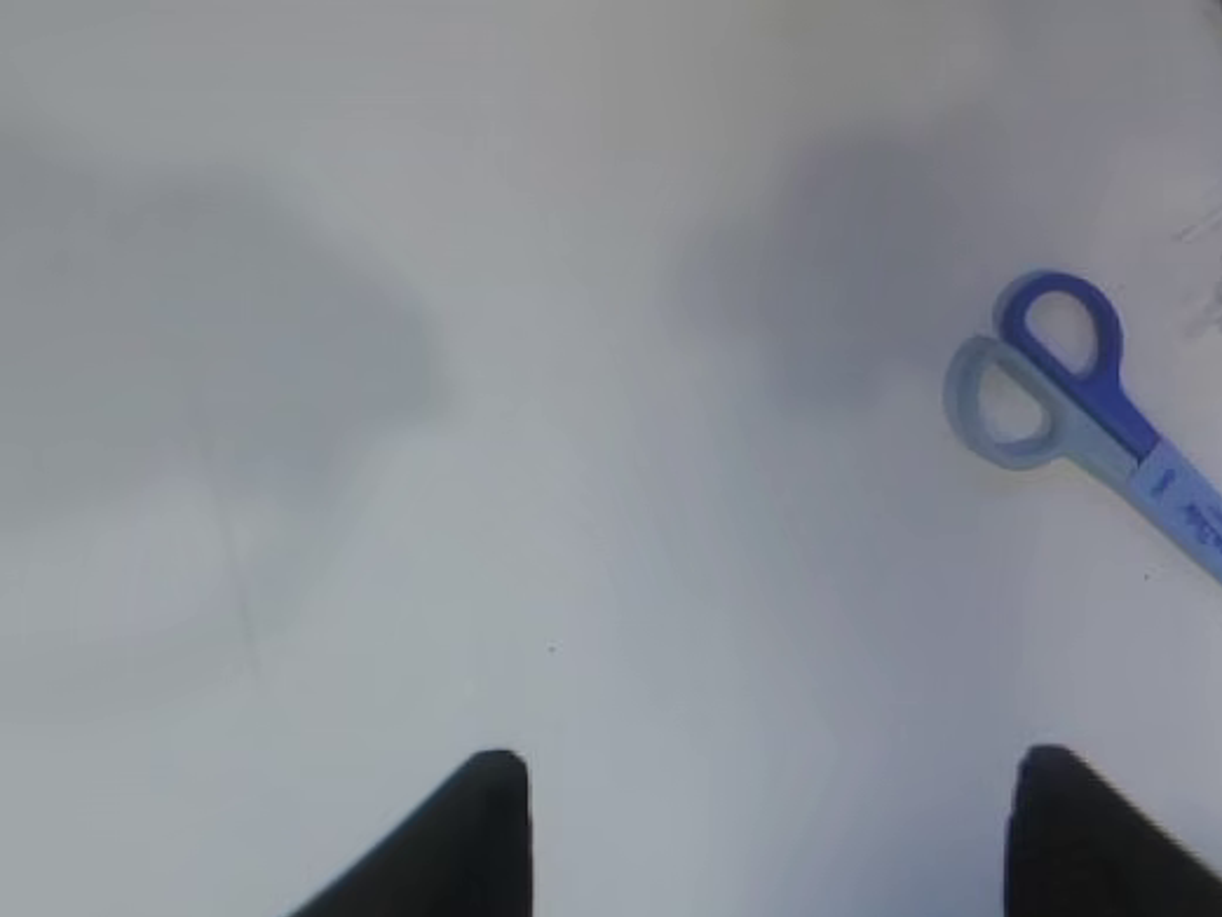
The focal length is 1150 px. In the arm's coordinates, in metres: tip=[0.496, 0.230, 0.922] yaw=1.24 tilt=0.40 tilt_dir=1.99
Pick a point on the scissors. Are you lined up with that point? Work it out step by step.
Scissors: at (1096, 428)
Spot straight below the gripper: (566, 600)
Error right in the picture ≈ 0.135 m
Error up in the picture ≈ 0.041 m
Picture right, in the arm's axes = (cos(yaw), sin(yaw)) = (cos(1.24), sin(1.24)) = (0.325, 0.946)
Picture up, in the arm's axes = (-sin(yaw), cos(yaw)) = (-0.946, 0.325)
Move = error right × picture right + error up × picture up = 0.135 × (0.325, 0.946) + 0.041 × (-0.946, 0.325) = (0.005, 0.141) m
Goal = tip + move = (0.496, 0.230) + (0.005, 0.141) = (0.501, 0.371) m
Distance to move = √(0.005² + 0.141²) = 0.141 m
Lined up (within 0.02 m)? 0.141 ≥ 0.02, so no
